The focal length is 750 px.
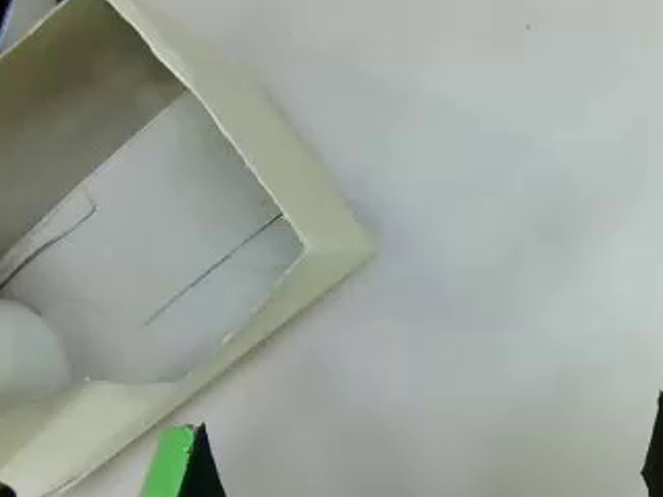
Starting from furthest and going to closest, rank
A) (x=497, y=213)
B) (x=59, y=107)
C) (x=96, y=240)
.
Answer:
(x=96, y=240), (x=497, y=213), (x=59, y=107)

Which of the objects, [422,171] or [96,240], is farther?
[96,240]

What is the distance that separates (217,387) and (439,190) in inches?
3.94

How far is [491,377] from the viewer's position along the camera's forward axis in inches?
9.17

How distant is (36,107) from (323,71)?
0.096 m

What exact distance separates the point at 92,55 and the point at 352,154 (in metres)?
0.090

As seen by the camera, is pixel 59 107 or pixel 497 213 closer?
pixel 59 107

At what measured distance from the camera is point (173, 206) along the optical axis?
25.9 centimetres

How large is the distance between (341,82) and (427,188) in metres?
0.046

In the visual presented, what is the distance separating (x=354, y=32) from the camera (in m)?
0.248

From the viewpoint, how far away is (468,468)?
23.3 centimetres

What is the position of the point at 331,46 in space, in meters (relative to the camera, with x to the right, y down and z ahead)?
(-0.001, -0.068, 0.249)

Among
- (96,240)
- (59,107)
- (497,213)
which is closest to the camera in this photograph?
(59,107)

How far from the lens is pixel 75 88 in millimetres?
210

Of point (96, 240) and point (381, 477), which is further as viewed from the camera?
point (96, 240)

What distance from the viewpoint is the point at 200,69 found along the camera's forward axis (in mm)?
181

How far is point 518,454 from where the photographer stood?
0.230m

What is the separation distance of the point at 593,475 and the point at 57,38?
0.670ft

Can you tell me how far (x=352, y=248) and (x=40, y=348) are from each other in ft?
0.392

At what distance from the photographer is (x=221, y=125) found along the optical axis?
0.545ft

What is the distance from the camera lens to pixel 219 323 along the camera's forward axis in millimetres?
253

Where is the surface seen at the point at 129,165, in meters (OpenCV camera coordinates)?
(-0.072, -0.029, 0.263)

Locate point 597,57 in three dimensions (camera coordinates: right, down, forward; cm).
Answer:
(8.6, -6.3, 23.0)
